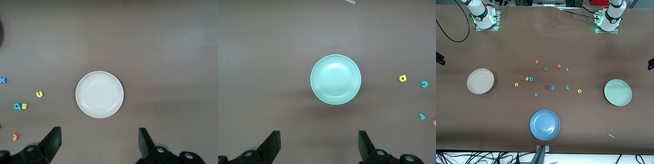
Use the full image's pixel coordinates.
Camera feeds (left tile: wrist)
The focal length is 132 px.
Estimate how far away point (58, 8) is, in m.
0.52
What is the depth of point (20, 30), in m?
0.54
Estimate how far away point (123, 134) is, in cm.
59.5
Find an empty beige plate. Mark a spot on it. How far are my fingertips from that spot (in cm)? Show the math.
Where the fingertips would meet: pixel (101, 130), depth ≈ 16.4 cm
Empty beige plate: pixel (99, 94), depth ≈ 56.5 cm
Ahead = object depth - fingertip depth = 56.5 - 16.4 = 40.1 cm
Right of the fingertips ≈ -3.3 cm
Down from the fingertips ≈ -0.7 cm
Distance = √(ahead² + right² + down²) = √(40.1² + (-3.3)² + (-0.7)²) = 40.2 cm
